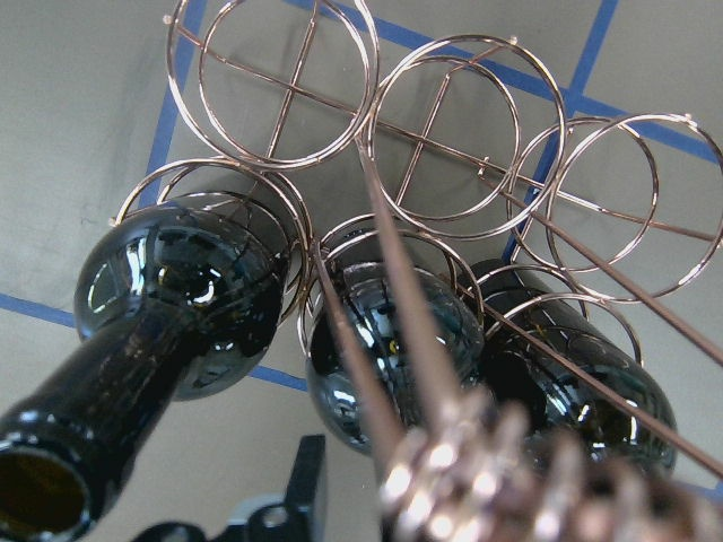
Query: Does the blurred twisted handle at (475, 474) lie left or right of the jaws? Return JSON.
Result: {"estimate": "right"}
